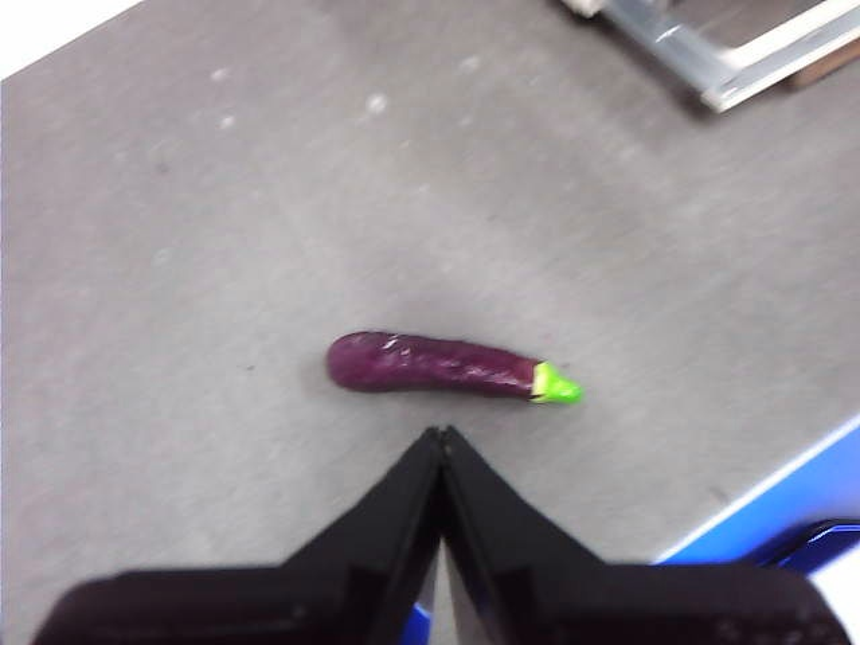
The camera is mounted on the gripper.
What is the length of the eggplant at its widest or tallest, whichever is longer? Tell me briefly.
It comes to about 15.3 cm.
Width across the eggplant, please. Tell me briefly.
It's about 3.2 cm across.
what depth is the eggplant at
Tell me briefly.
I'd say 39.3 cm.
